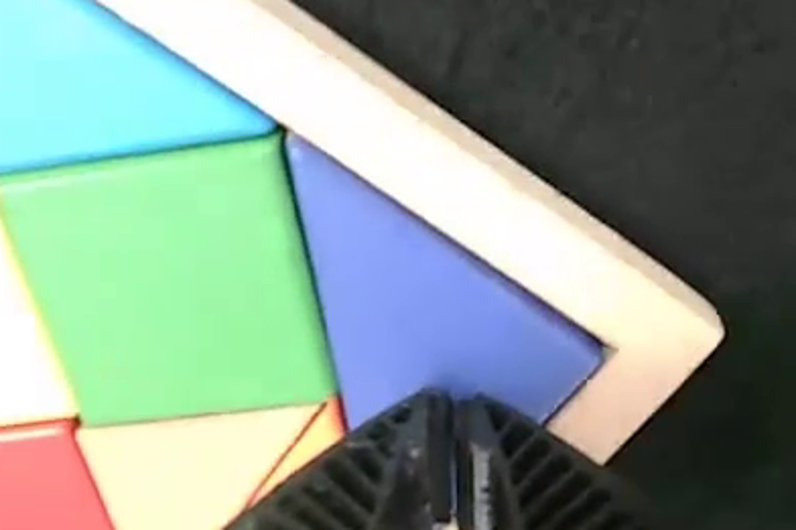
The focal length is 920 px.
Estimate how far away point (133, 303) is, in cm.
11.8
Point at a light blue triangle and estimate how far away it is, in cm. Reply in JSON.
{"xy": [59, 82], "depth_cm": 10.7}
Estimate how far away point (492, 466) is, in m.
0.111
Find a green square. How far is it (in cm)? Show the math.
Position in the image: (163, 258)
Edges: (39, 307), (306, 266)
Size in pixels = √((306 − 39)² + (307 − 266)²) = 270 px
True size ≈ 3.5 cm
Depth = focal length × true size / size in pixels = 920 × 3.5 / 270 = 11.9 cm
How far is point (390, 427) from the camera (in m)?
0.115
